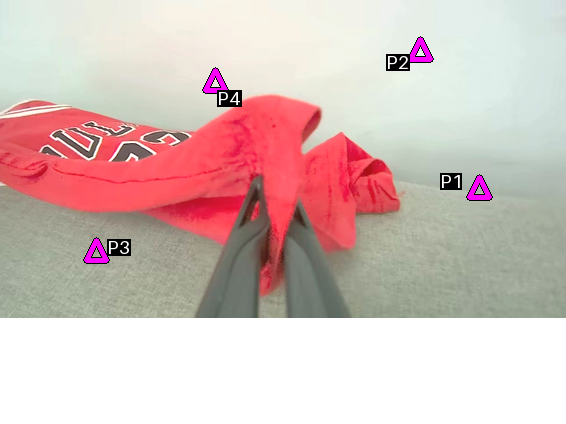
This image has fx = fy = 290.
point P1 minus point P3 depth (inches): 8.2
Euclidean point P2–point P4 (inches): 9.0
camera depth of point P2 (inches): 11.3
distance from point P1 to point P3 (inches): 18.2
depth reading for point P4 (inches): 13.9
